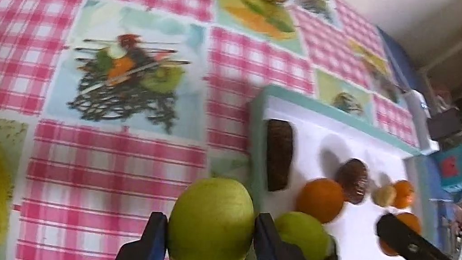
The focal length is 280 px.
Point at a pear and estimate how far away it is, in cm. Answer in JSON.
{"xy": [211, 237], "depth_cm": 10.5}
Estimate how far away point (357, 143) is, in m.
0.29
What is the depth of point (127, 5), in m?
0.22
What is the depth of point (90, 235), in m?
0.15
